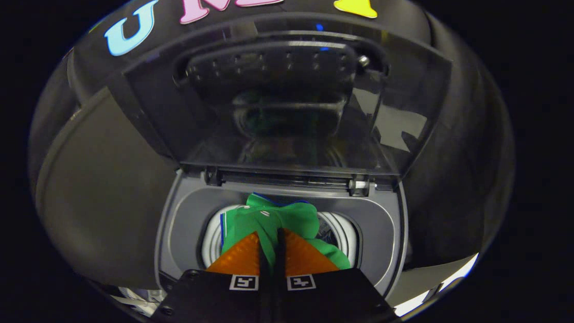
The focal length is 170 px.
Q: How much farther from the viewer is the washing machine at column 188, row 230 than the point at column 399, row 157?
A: 5.3 centimetres.
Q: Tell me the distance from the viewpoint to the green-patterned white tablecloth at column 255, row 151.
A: Green-patterned white tablecloth not found.
